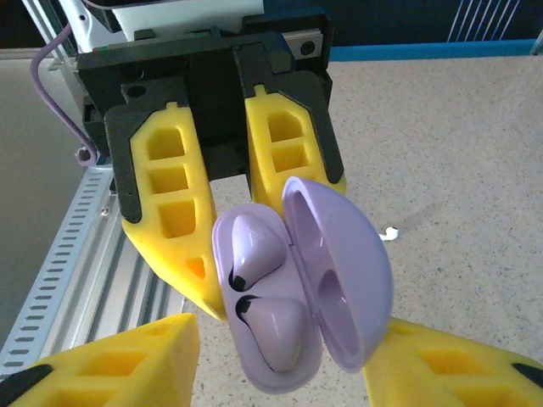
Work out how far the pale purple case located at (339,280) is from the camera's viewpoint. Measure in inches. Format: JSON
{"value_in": 2.7}
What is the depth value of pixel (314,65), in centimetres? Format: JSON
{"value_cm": 13.7}
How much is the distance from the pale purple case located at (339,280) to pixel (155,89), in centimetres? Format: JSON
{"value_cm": 8.2}
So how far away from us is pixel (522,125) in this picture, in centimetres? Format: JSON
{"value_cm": 51.3}
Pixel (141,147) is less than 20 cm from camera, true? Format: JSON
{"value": true}
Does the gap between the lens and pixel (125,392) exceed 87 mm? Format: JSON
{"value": false}
